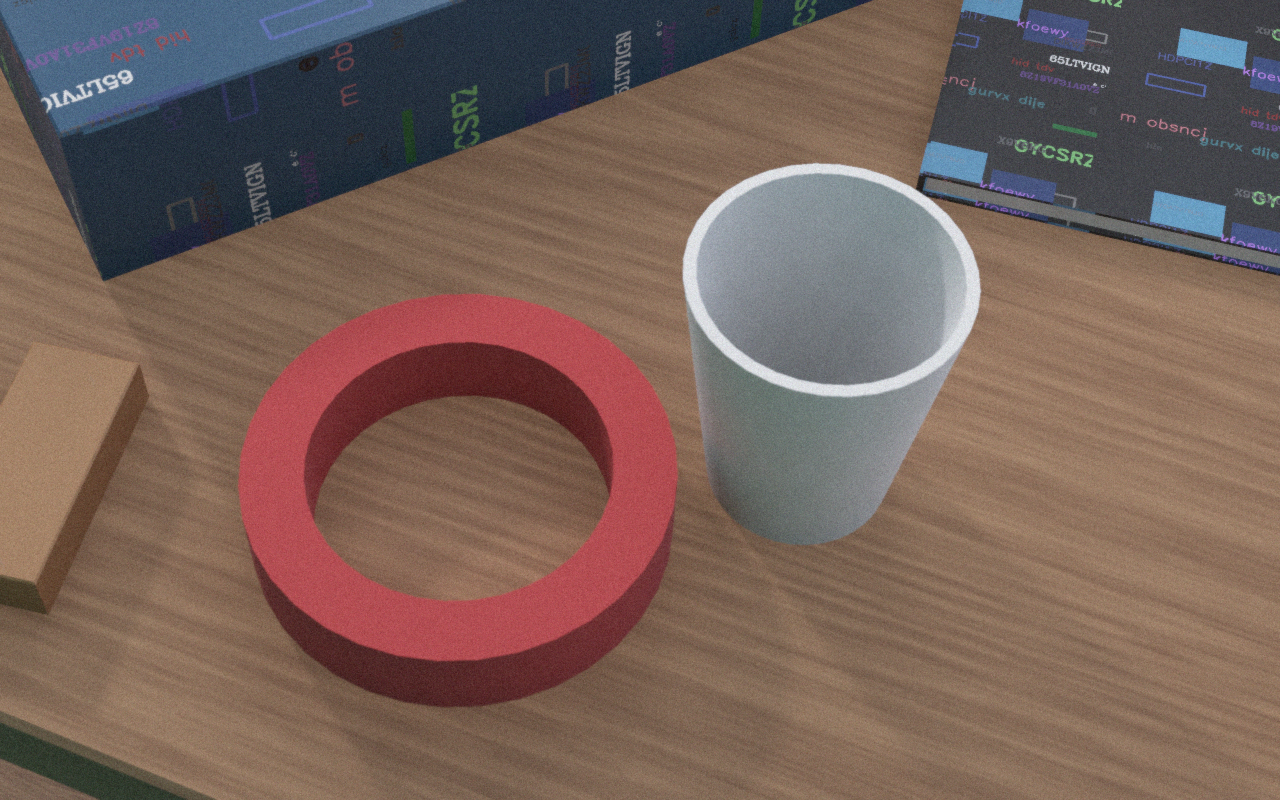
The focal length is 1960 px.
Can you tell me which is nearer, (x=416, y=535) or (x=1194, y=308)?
(x=416, y=535)

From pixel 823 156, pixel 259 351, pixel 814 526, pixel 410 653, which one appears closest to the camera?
pixel 410 653

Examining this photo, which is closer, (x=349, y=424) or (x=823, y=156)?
(x=349, y=424)

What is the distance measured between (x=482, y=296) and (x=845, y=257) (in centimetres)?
9.6

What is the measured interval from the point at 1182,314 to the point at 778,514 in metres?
0.142

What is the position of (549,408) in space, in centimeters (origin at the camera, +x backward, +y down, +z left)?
(-51.7, 0.2, 2.4)

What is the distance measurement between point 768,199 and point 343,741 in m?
0.164

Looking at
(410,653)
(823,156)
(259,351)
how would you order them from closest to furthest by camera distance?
(410,653)
(259,351)
(823,156)

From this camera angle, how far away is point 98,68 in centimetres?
50.7

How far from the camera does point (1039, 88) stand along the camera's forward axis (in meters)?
0.584

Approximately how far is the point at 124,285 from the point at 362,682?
14.4 cm

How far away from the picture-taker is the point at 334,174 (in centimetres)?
55.4

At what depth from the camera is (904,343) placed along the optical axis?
0.488m

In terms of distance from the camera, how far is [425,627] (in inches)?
17.95

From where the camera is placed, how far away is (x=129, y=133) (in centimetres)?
50.4

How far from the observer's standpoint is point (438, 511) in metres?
0.502

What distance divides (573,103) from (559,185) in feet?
0.097

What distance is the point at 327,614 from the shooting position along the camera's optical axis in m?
0.457

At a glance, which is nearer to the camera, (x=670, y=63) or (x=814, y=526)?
(x=814, y=526)

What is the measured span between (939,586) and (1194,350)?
10.8 cm

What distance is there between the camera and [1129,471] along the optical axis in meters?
0.517

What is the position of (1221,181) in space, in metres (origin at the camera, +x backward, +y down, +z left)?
(-0.565, -0.063, -0.167)

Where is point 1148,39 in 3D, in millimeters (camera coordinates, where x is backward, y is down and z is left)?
(-597, -110, -155)
